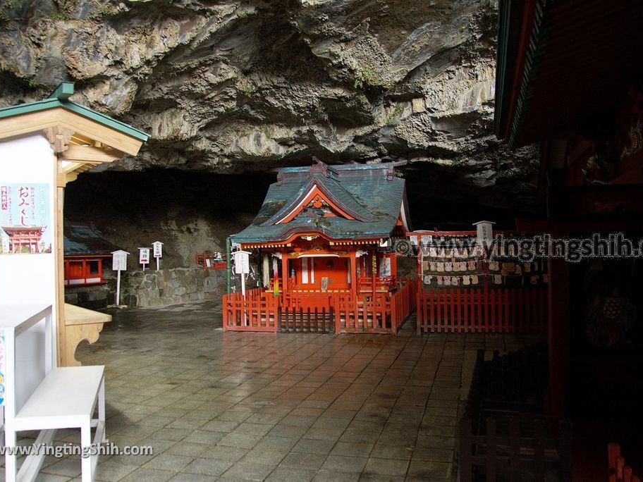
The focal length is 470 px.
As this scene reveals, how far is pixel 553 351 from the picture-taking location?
501 cm

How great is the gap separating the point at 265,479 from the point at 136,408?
2934mm

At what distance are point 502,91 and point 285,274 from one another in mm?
9646

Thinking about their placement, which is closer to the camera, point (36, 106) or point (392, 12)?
point (36, 106)

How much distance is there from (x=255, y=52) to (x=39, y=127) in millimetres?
9847

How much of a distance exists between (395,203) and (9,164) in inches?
442

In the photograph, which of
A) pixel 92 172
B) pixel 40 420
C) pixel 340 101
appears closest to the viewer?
pixel 40 420

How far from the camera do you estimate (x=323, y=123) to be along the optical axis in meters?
16.9

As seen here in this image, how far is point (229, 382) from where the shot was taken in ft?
25.3

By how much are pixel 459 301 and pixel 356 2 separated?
818 centimetres

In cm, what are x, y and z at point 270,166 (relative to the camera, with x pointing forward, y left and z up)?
(2004, 215, 315)

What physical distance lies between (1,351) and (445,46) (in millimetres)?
13589

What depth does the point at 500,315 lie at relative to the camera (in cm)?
1171

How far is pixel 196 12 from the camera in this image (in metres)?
12.3

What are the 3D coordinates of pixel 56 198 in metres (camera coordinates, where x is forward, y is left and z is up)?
(5.45, 3.01, 0.49)

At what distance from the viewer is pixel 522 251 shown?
12.0m

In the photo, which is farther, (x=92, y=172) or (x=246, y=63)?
(x=92, y=172)

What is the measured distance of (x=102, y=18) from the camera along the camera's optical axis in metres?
12.3

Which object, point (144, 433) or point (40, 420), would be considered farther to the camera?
point (144, 433)

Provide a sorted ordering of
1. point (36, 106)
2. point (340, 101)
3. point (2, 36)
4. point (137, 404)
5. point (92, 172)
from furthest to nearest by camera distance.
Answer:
point (92, 172) > point (340, 101) > point (2, 36) > point (137, 404) > point (36, 106)

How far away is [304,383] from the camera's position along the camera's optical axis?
296 inches

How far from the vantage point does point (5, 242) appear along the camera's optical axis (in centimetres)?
523

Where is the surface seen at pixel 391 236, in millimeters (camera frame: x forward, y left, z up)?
(14132, -2113, 136)
